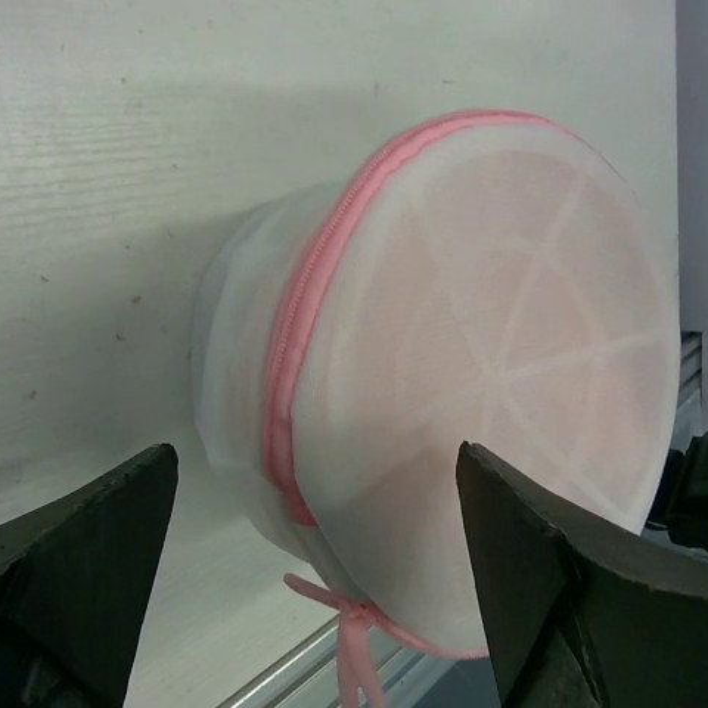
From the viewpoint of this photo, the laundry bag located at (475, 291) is 16.5 cm away.
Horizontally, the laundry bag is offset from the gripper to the right.
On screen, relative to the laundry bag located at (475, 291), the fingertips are lower.
